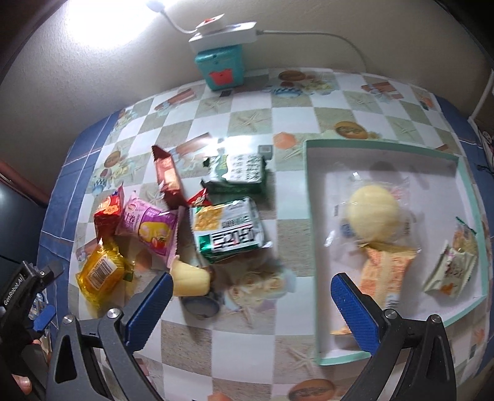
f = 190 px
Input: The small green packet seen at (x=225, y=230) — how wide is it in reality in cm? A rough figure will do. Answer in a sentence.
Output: The estimated width of the small green packet seen at (x=225, y=230) is 7 cm.
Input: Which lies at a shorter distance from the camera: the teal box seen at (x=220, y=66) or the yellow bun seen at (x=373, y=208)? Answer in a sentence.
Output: In the depth comparison of the teal box seen at (x=220, y=66) and the yellow bun seen at (x=373, y=208), the closer one is the yellow bun.
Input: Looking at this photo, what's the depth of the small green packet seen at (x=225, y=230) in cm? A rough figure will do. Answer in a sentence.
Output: Looking through the camera, the small green packet seen at (x=225, y=230) is about 18 cm away.
